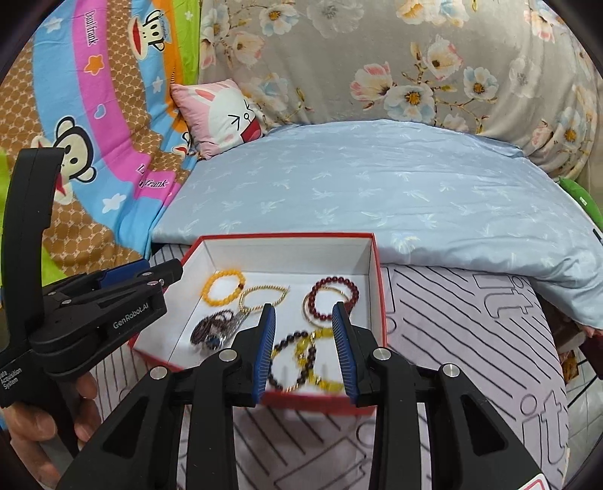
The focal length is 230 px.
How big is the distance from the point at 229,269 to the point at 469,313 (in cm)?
32.8

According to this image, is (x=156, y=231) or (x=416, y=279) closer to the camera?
(x=416, y=279)

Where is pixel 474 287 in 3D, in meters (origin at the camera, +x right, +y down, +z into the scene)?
(0.227, 0.045, 0.246)

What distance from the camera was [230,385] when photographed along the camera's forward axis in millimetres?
66

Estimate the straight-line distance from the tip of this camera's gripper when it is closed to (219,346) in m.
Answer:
0.14

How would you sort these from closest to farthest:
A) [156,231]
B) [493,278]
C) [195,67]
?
[493,278] < [156,231] < [195,67]

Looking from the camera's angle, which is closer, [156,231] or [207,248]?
[207,248]

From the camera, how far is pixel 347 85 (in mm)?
772

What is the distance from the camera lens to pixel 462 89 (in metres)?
0.60

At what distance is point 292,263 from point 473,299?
0.24 metres

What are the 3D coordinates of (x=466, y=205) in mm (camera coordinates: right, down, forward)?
(306, -90, 352)

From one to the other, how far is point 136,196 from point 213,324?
0.43 metres

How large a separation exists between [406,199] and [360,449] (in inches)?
14.78

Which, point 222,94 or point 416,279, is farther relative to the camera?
point 222,94

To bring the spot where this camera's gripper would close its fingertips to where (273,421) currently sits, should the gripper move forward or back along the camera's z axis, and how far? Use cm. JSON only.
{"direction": "forward", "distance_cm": 3.9}

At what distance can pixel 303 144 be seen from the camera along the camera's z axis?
2.386 feet

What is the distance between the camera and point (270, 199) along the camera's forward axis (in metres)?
0.42

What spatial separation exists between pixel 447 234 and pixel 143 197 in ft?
2.02

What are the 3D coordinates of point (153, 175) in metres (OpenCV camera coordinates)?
(-0.412, -0.214, 0.523)

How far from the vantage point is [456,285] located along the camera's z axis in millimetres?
256

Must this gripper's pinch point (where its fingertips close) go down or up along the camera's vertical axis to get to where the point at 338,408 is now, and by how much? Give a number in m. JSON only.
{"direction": "down", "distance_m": 0.082}

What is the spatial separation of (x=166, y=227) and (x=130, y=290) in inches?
13.98

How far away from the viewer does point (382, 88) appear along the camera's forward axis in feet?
2.42

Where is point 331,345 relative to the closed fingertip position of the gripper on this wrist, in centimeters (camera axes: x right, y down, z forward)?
(2.8, 5.8, 9.6)

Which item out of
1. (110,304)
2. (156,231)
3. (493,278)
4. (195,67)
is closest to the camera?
(110,304)

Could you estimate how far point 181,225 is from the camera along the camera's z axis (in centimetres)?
39.3

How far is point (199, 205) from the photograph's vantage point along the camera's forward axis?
44.6 cm
